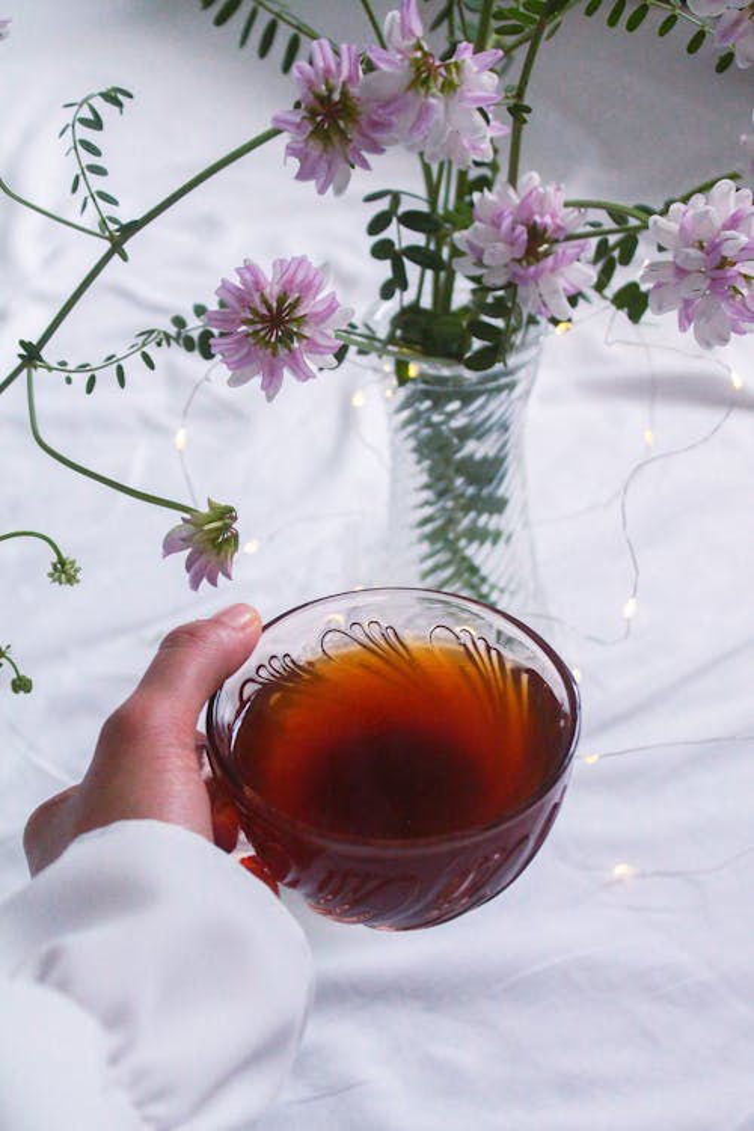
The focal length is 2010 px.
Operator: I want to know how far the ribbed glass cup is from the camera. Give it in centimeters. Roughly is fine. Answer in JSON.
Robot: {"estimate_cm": 49}
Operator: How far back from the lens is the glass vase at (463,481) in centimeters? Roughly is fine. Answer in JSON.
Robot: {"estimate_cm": 67}
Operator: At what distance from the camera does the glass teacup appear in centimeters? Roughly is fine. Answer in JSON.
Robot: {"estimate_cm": 54}
